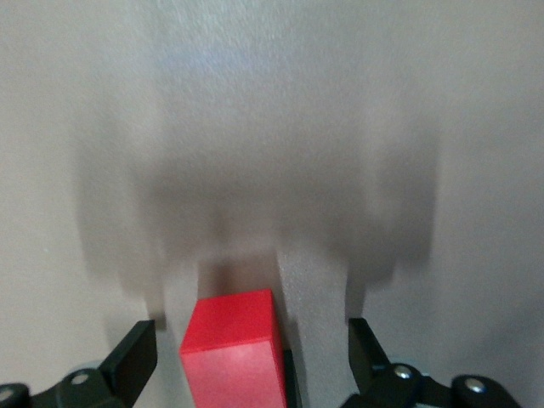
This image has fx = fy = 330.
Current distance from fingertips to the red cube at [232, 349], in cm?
4.7cm
